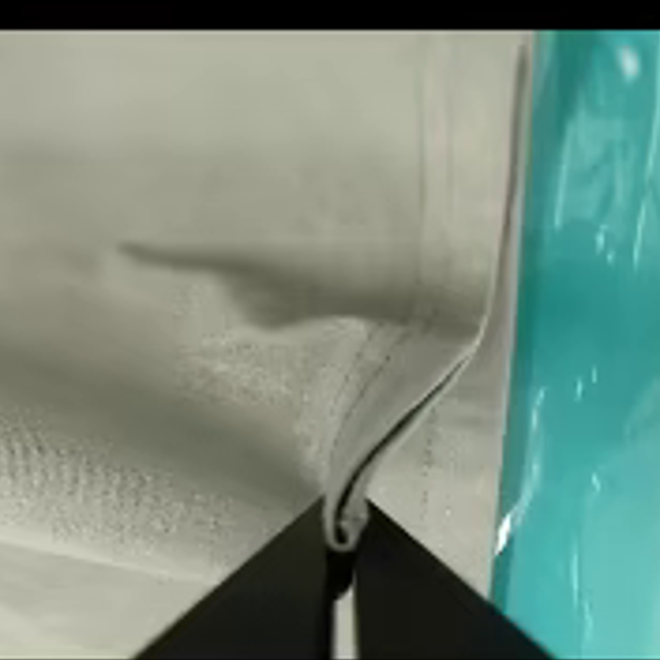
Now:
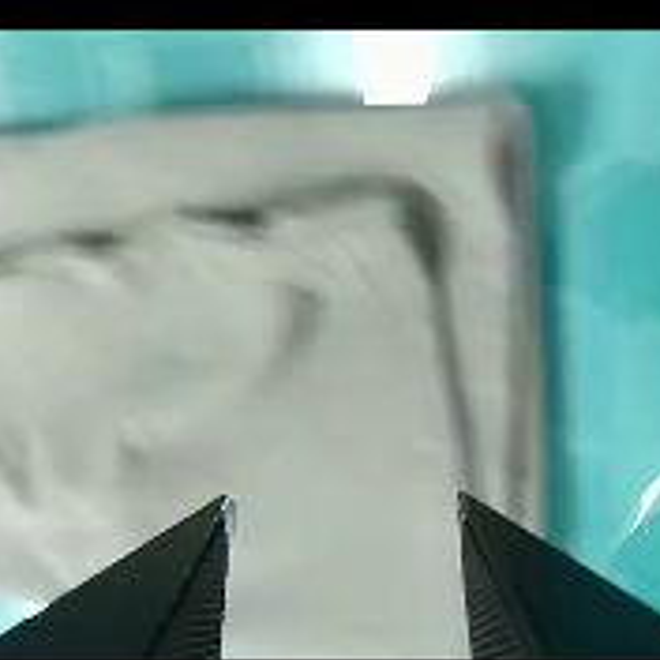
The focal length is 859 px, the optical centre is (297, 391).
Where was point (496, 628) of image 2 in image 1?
on the gripper
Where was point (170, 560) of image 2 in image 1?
on the gripper
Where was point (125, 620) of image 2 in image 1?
on the gripper
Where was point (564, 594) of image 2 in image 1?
on the gripper
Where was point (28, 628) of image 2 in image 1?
on the gripper
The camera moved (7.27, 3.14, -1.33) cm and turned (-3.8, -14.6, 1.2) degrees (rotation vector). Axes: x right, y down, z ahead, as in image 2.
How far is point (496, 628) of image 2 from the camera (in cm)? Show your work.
Match in image 1: it moves with the camera, so can't triangulate
Estimated depth ≈ 13.8 cm
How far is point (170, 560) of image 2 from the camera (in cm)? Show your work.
Match in image 1: it moves with the camera, so can't triangulate
Estimated depth ≈ 13.5 cm
